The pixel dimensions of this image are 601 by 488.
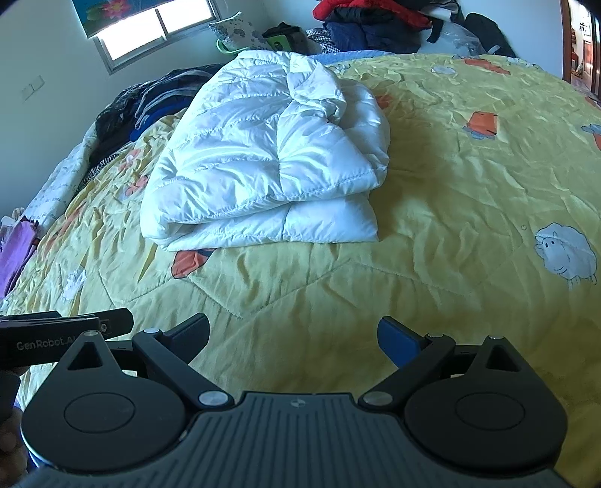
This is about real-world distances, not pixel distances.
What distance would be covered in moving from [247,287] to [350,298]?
86 mm

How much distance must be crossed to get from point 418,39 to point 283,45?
1.231 m

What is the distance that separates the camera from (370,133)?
0.230 m

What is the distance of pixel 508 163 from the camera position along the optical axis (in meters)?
0.235

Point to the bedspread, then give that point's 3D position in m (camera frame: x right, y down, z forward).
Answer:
[469,210], at (0.154, -0.036, 0.214)

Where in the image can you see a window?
(150,26)

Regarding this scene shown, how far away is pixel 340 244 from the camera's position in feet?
0.765

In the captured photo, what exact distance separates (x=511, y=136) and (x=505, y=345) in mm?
338

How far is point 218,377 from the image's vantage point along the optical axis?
0.599ft

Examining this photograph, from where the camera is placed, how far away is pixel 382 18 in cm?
105.2

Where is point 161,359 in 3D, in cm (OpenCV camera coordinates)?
(-3.9, 3.1, 7.0)

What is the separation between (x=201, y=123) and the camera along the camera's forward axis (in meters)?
0.269

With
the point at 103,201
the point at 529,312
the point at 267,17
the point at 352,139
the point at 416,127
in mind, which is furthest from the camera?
the point at 267,17

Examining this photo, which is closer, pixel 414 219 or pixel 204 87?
pixel 414 219

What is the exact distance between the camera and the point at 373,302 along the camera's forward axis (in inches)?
7.46

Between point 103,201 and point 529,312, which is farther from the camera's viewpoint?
point 103,201

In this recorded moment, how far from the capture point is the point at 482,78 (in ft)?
1.352

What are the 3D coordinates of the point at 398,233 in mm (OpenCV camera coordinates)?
(85, -15, 223)
